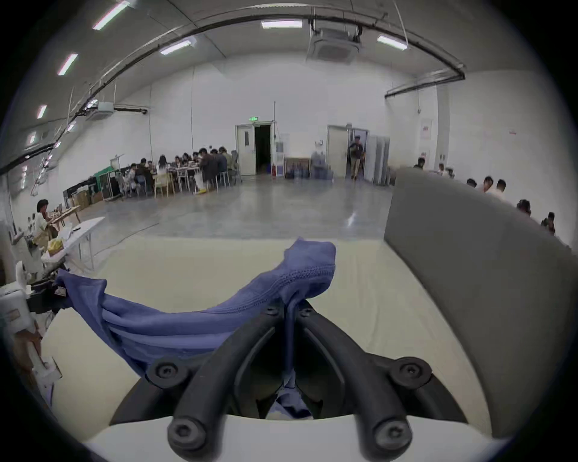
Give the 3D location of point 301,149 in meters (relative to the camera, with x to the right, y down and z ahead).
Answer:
(0.496, -3.156, 6.109)

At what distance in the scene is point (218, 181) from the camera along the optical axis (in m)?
4.62

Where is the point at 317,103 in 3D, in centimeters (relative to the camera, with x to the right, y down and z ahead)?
(109.3, -486.5, 526.1)

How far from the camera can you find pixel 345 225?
2524 millimetres

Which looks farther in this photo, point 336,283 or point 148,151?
point 148,151

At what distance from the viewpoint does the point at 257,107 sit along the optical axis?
17.470 feet

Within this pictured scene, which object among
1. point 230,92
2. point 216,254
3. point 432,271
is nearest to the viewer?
point 432,271

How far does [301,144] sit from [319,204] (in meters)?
3.77

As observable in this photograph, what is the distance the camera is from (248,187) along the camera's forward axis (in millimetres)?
4818

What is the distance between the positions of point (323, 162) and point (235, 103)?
416.2 centimetres

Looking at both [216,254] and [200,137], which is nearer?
[216,254]

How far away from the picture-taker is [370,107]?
519.8 cm

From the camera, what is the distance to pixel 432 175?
558 millimetres

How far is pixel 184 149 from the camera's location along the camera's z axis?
19.183 ft

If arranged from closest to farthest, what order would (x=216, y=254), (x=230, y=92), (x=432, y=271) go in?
(x=432, y=271) → (x=216, y=254) → (x=230, y=92)

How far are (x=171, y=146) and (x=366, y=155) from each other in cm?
821.5

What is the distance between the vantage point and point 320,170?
5768mm

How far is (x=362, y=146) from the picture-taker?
6192 mm

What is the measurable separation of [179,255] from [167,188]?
456.7cm

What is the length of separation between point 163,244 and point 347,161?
6997 millimetres

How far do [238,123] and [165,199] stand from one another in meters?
3.96

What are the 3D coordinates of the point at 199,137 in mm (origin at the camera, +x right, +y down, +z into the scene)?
(-3650, -3813, 5710)

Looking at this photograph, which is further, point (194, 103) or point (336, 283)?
point (194, 103)
